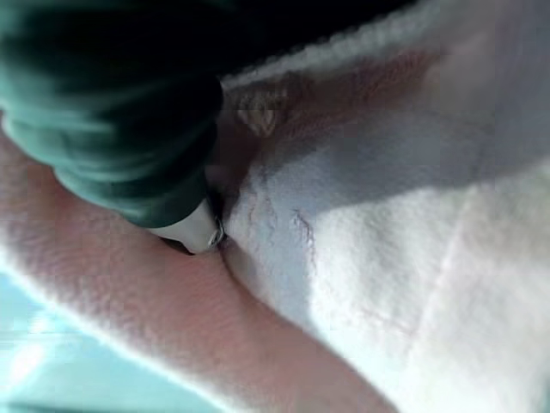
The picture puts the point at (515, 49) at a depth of 4 inches.
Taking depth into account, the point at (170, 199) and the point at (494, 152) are 5 inches apart.
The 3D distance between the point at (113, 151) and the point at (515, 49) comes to 6 inches.
